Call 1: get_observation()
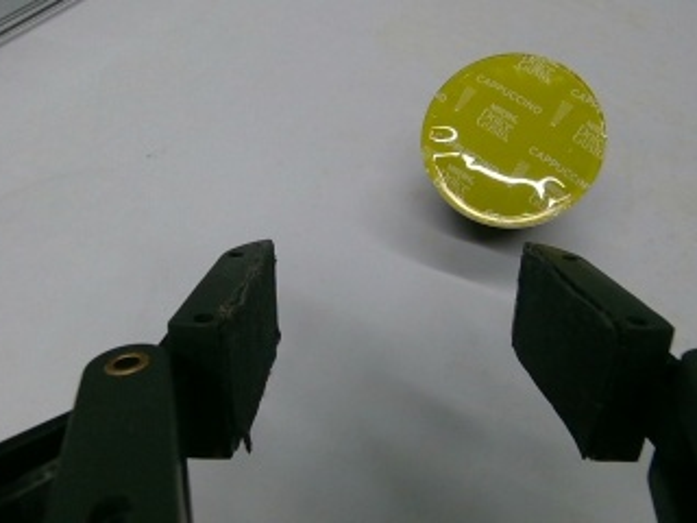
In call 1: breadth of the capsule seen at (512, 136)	2.1 in
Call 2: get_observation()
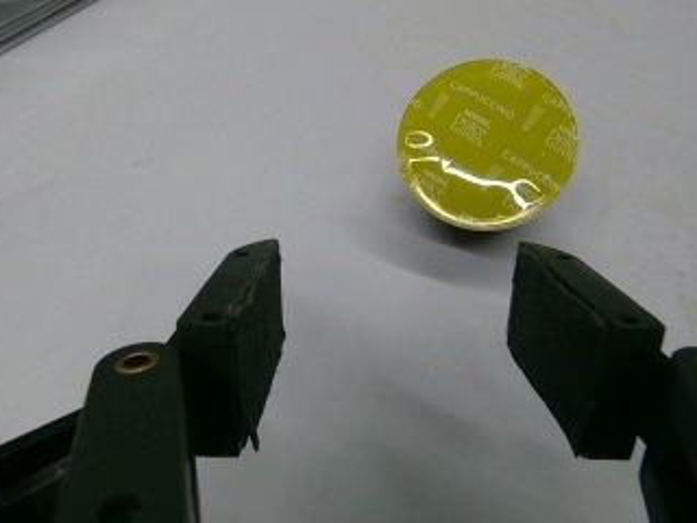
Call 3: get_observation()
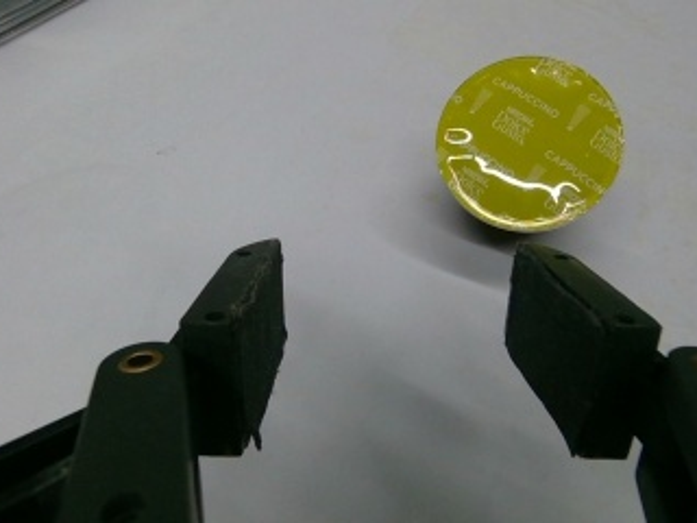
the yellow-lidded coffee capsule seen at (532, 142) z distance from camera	5.4 in
